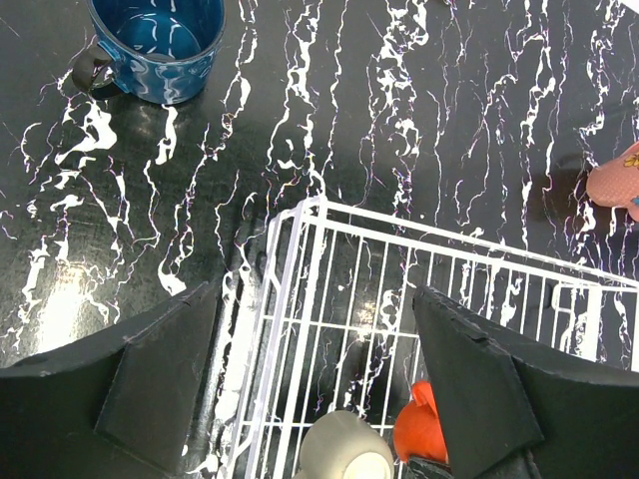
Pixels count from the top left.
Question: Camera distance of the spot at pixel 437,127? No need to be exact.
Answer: About 45 centimetres.

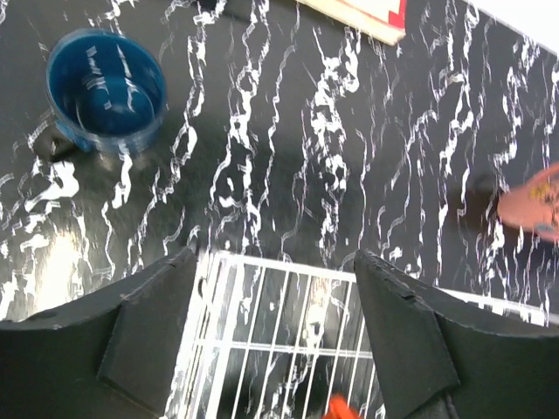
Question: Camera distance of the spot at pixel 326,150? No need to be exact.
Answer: About 43 centimetres.

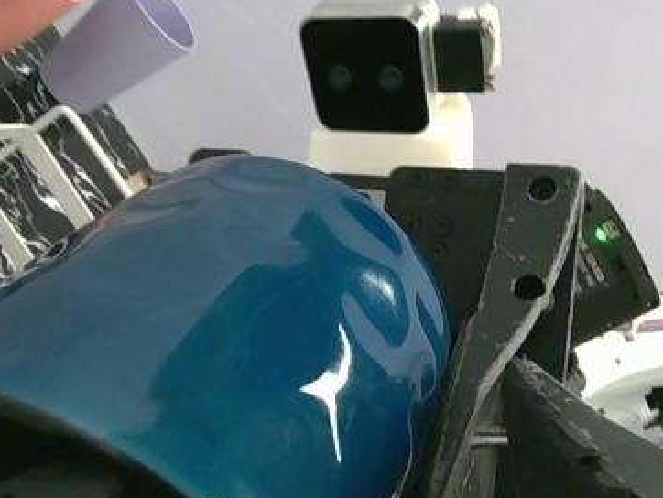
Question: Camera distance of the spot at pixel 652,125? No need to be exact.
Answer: About 72 centimetres.

